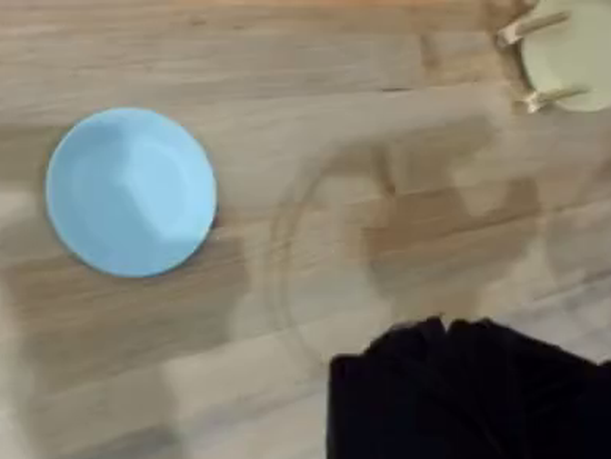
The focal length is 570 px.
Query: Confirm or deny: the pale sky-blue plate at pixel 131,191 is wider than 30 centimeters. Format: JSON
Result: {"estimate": false}
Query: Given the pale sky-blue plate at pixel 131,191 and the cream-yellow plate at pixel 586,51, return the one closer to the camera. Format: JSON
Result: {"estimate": "pale sky-blue plate"}
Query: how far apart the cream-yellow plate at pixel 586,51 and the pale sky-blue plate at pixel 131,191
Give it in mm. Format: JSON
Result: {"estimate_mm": 407}
